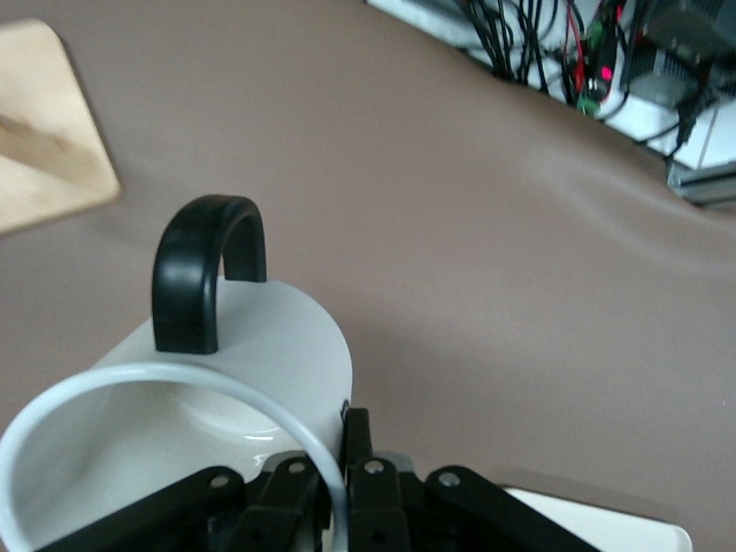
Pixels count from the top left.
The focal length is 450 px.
**Question:** Of the spot at column 154, row 119 and the spot at column 621, row 527, which is a longer way from the camera?
**Answer:** the spot at column 621, row 527

**Question:** distance from camera to the spot at column 484, row 150?
**Answer:** around 503 mm

**Question:** In this photo, does the spot at column 681, row 530 lie less than 260 mm from the point the shot was taken from?
**Answer:** no

**Question:** does the spot at column 4, row 327 sit further than 900 mm away from the lens
**Answer:** no

**Question:** Is the spot at column 291, row 222 more distant from the camera than 610 mm?
**Answer:** no

**Question:** What's the depth of the spot at column 533, row 403 in this frame?
**Answer:** around 524 mm

**Question:** How far is it from the spot at column 533, row 403 over to the spot at column 484, row 150?
**Answer:** around 300 mm

